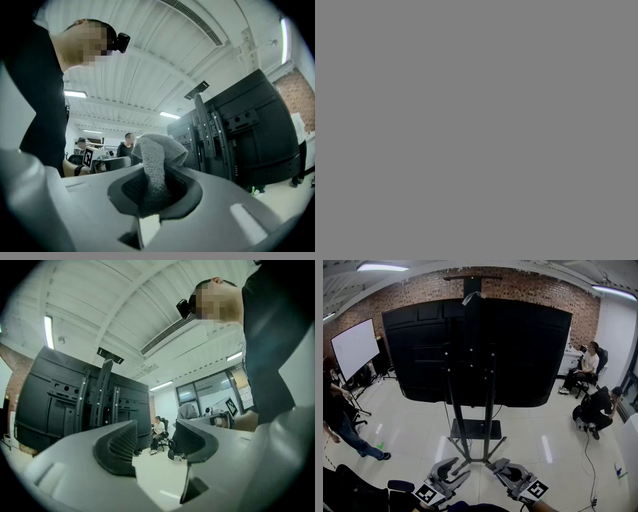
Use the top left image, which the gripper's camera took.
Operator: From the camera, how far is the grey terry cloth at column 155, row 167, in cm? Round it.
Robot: 8 cm
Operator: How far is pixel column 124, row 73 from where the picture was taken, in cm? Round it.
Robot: 139 cm
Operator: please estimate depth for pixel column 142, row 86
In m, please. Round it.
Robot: 1.79 m
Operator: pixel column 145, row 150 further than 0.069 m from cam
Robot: yes
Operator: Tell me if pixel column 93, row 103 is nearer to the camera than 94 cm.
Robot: no
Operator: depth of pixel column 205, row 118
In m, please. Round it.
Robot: 0.49 m
